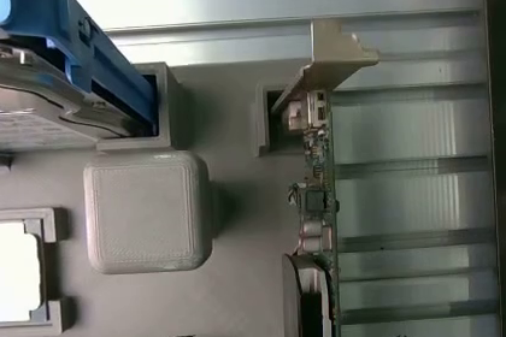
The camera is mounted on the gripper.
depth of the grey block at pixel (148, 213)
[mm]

about 112 millimeters

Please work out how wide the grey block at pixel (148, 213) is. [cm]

about 3.0 centimeters

